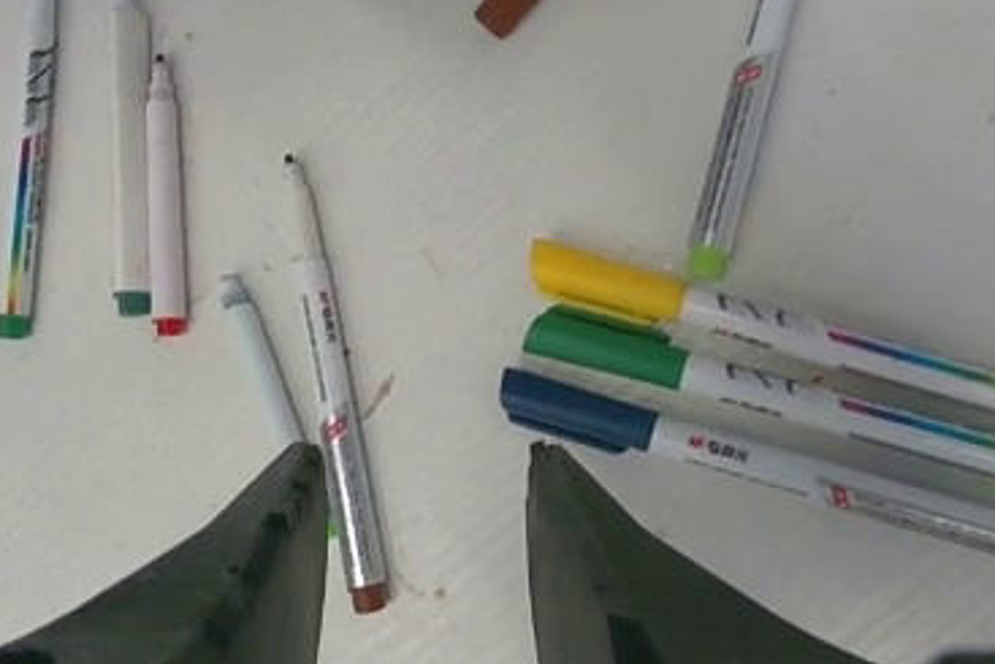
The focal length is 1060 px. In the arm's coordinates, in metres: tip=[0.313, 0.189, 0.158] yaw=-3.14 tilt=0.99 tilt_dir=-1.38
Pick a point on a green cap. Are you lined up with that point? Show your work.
Green cap: pixel (576, 337)
Where the gripper would land if it went straight down: (577, 448)
Offset right in the picture ≈ 0.001 m
Offset up in the picture ≈ 0.029 m
Picture right, in the arm's axes = (cos(yaw), sin(yaw)) = (cos(-3.14), sin(-3.14)) = (-1.000, -0.002)
Picture up, in the arm's axes = (-sin(yaw), cos(yaw)) = (0.002, -1.000)
Move = offset right * picture right + offset up * picture up = 0.001 * (-1.000, -0.002) + 0.029 * (0.002, -1.000) = (-0.001, -0.029) m
Target = tip + move = (0.313, 0.189) + (-0.001, -0.029) = (0.312, 0.160) m
Distance to move = sqrt((-0.001)^2 + (-0.029)^2) = 0.029 m
Lined up (within 0.02 m)? 0.029 >= 0.02, so no
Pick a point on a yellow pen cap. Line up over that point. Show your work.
Yellow pen cap: pixel (586, 280)
Where the gripper would land if it went straight down: (577, 448)
Offset right in the picture ≈ 0.004 m
Offset up in the picture ≈ 0.044 m
Picture right, in the arm's axes = (cos(yaw), sin(yaw)) = (cos(-3.14), sin(-3.14)) = (-1.000, -0.002)
Picture up, in the arm's axes = (-sin(yaw), cos(yaw)) = (0.002, -1.000)
Move = offset right * picture right + offset up * picture up = 0.004 * (-1.000, -0.002) + 0.044 * (0.002, -1.000) = (-0.004, -0.044) m
Target = tip + move = (0.313, 0.189) + (-0.004, -0.044) = (0.309, 0.145) m
Distance to move = sqrt((-0.004)^2 + (-0.044)^2) = 0.044 m
Already lined up (within 0.02 m)? 0.044 >= 0.02, so no
